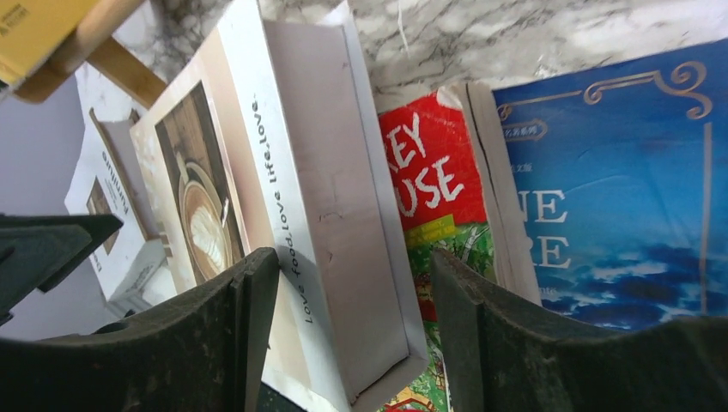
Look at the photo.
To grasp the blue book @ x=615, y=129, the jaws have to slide right.
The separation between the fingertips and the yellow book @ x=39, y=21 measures 24.6 cm.
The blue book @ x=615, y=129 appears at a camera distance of 12.6 cm.
